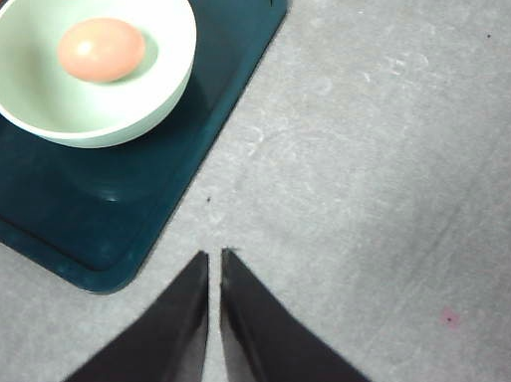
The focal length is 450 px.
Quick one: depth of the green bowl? 31.4 cm
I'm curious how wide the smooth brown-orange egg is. 5.8 cm
